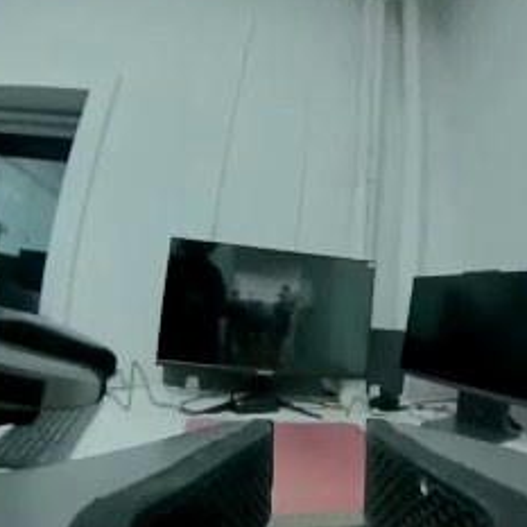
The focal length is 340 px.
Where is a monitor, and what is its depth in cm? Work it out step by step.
Position in the image: (245, 310)
Endpoints: (162, 299), (369, 324)
Apparent size = √((369 - 162)² + (324 - 299)²) = 209 px
Real size ≈ 61.6 cm
Depth = focal length · real size / apparent size = 340 · 61.6 / 209 = 100.2 cm
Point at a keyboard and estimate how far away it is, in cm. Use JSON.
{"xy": [46, 442], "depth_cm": 51.2}
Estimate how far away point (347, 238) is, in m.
1.318
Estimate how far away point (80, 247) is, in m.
1.079
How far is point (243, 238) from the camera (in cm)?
122.6
